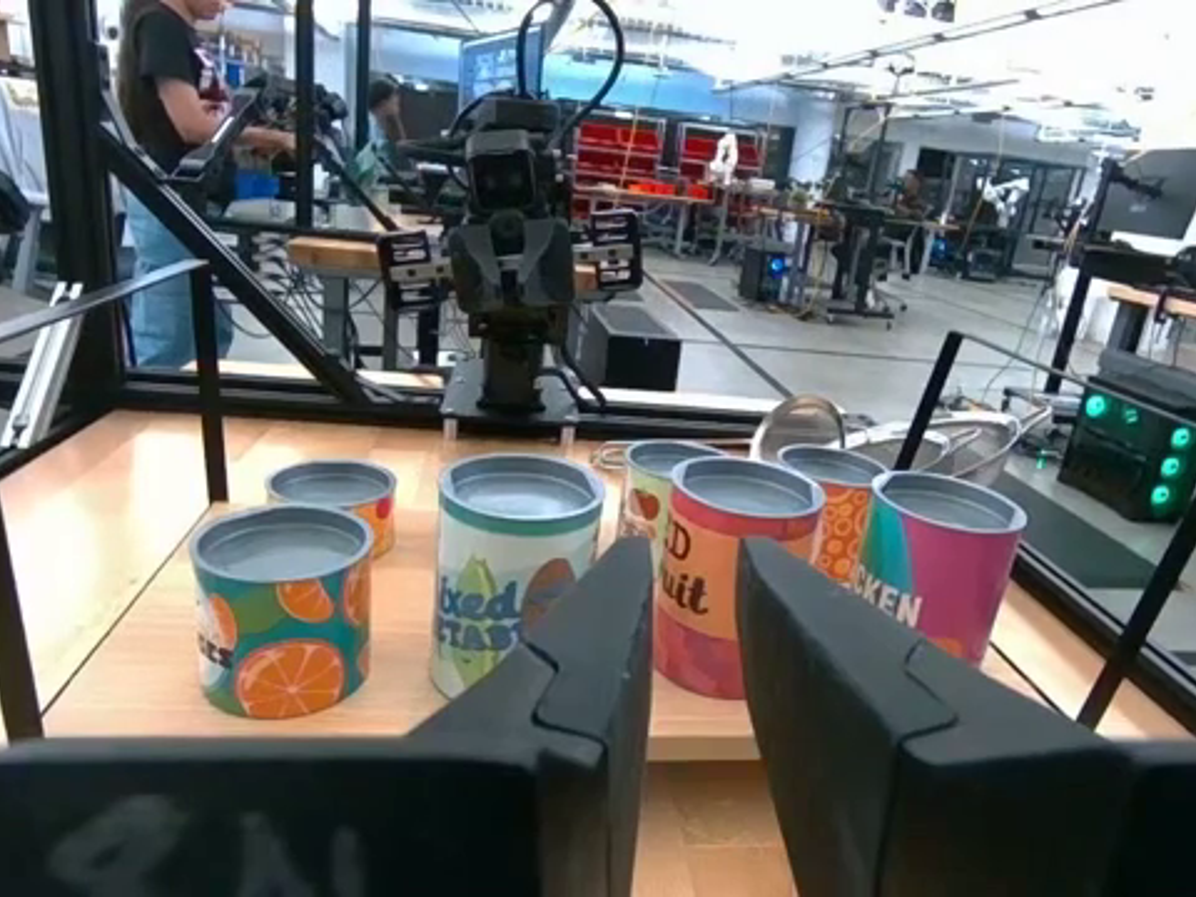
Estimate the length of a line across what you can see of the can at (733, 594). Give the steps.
True size ≈ 10.3 cm
Opposite edges: (719, 697), (752, 463)
Apparent size = sqrt((752 - 719)^2 + (697 - 463)^2) = 236 px
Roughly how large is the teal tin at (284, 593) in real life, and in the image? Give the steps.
True size ≈ 8.0 cm
Opposite edges: (278, 507), (293, 716)
Apparent size = sqrt((293 - 278)^2 + (716 - 507)^2) = 210 px
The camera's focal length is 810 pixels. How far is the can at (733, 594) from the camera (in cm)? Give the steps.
Depth = focal length * true size / apparent size = 810 * 10.3 / 236 = 35.4 cm
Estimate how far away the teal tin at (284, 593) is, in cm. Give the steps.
Depth = focal length * true size / apparent size = 810 * 8.0 / 210 = 30.9 cm
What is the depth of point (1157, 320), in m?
2.958
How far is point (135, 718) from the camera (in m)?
0.285
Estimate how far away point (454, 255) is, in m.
0.568
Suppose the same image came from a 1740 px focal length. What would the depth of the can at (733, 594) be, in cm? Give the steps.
Depth = focal length * true size / apparent size = 1740 * 10.3 / 236 = 75.9 cm
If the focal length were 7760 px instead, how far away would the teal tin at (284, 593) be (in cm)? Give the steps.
Depth = focal length * true size / apparent size = 7760 * 8.0 / 210 = 295.6 cm
